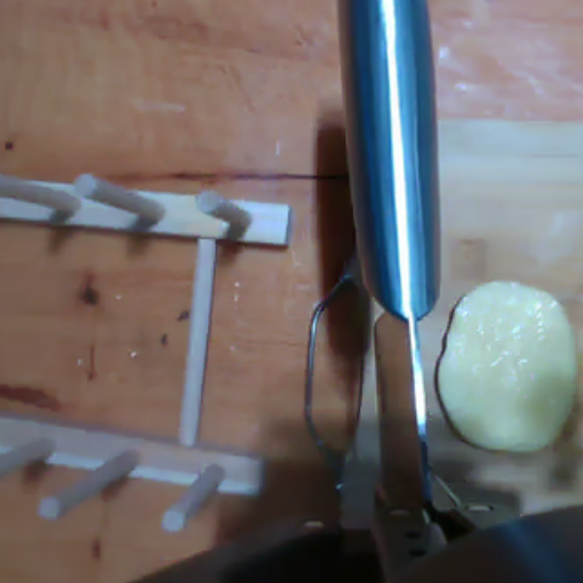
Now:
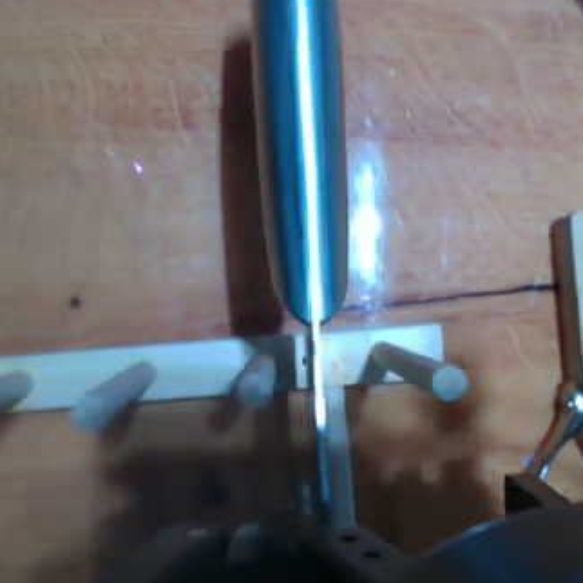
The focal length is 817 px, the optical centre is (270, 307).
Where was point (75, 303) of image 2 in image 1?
[9, 146]
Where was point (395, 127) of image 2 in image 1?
[255, 42]
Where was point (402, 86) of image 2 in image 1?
[265, 10]
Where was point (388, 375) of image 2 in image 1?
[220, 226]
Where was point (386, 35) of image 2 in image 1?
out of view
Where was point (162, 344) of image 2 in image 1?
[64, 184]
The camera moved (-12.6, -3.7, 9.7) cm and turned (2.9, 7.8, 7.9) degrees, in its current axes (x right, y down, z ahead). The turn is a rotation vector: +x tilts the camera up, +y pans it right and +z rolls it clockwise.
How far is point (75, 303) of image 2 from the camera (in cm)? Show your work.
Match in image 1: (9, 146)
Lens distortion: small
With the camera's turn undone = (9, 146) rotated by (-2.9, -7.8, -7.9) degrees = (-135, 228)
Shift in x = -135 - 75 = -210 px
Pixels from centre = -135 - 270 = -405 px
Depth = (focal length × move right - pixels from centre × move ahead) / shift = (817 × (-12.6) - (-405) × 9.7) / (-210) = (-10294.2 - (-3928.5)) / (-210) = -6365.7 / (-210) = 30.3 cm
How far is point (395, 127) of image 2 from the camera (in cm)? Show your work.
Match in image 1: (255, 42)
Lens distortion: small
With the camera's turn undone = (255, 42) rotated by (-2.9, -7.8, -7.9) degrees = (110, 96)
Shift in x = 110 - 395 = -285 px
Pixels from centre = 110 - 270 = -160 px
Depth = (focal length × move right - pixels from centre × move ahead) / shift = (817 × (-12.6) - (-160) × 9.7) / (-285) = (-10294.2 - (-1552)) / (-285) = -8742.2 / (-285) = 30.7 cm
